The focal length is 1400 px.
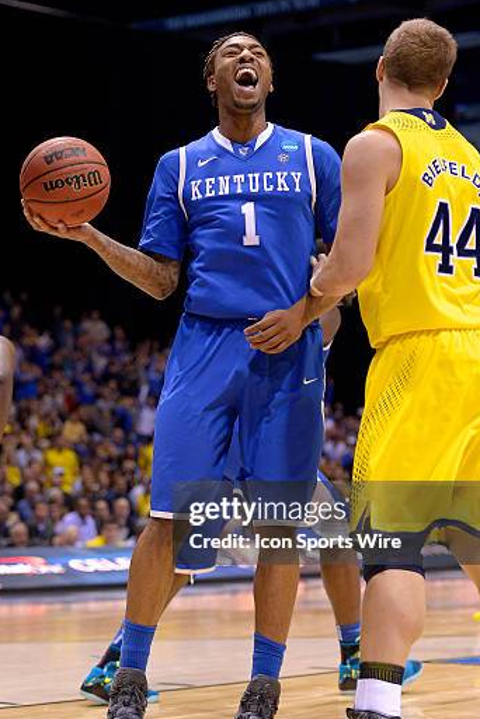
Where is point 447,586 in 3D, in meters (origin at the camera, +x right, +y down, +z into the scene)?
(2.11, 2.32, 14.21)

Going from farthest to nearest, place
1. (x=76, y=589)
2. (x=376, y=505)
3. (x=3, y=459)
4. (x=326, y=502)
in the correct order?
(x=3, y=459) → (x=76, y=589) → (x=326, y=502) → (x=376, y=505)

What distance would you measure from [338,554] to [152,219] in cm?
223

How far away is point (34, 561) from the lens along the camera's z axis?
1394 cm

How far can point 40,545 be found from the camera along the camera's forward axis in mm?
14908

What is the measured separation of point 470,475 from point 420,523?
211 millimetres

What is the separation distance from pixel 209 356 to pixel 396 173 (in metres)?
1.01

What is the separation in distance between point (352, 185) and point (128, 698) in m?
1.76

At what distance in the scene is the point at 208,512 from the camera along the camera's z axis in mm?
4544

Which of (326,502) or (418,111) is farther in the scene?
(326,502)

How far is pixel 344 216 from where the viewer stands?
393cm

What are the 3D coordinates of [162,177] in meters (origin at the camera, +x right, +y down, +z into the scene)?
(-0.27, -0.63, 4.85)

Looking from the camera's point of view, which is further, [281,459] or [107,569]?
[107,569]

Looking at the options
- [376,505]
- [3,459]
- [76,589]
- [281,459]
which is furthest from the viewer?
[3,459]

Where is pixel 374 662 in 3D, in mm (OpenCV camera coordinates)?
(364, 824, 3788)

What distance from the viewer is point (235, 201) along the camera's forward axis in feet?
15.6

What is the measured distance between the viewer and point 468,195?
408 cm

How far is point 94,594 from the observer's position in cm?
1346

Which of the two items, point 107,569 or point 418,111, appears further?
point 107,569

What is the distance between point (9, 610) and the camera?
11609mm

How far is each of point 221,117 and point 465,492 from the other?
5.58 ft

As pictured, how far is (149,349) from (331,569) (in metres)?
15.8

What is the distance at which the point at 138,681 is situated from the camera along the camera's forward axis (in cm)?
444
